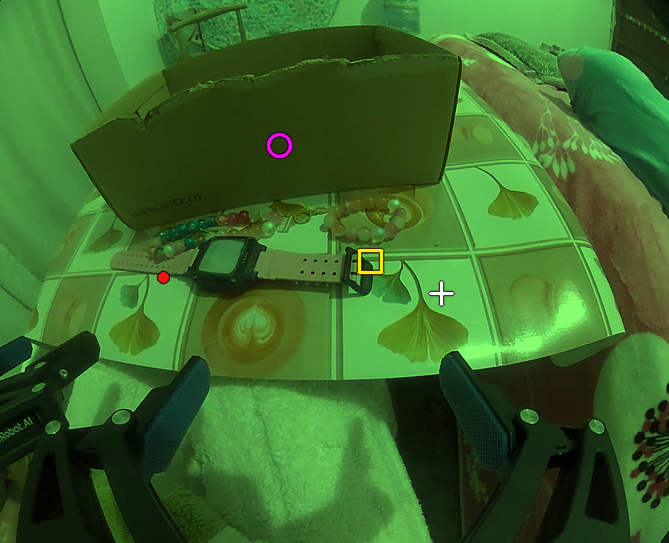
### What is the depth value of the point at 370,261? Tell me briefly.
Around 18.4 cm.

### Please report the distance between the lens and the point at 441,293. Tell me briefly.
About 16.7 cm.

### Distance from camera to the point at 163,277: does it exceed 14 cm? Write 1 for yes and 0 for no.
1

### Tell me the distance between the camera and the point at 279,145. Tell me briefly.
18.8 cm.

